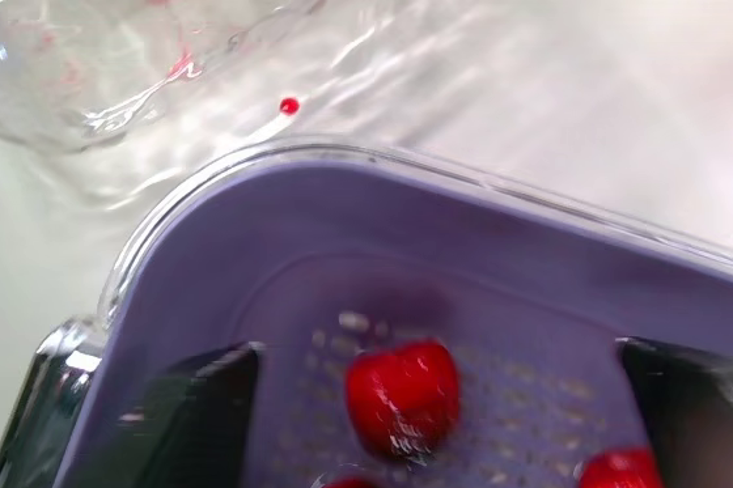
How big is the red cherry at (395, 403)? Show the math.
Actual size ~ 3.1 cm
Opposite edges: (348, 413), (459, 391)
Size in the image = sqrt((459 - 348)**2 + (413 - 391)**2) = 113 px
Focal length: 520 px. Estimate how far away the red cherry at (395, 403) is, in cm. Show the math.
Depth = focal length * actual size / size in the image = 520 * 3.1 / 113 = 14.3 cm
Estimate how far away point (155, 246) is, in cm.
9.5
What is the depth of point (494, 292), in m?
0.157
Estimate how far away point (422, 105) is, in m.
0.179
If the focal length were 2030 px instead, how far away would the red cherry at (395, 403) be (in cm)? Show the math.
Depth = focal length * actual size / size in the image = 2030 * 3.1 / 113 = 55.7 cm
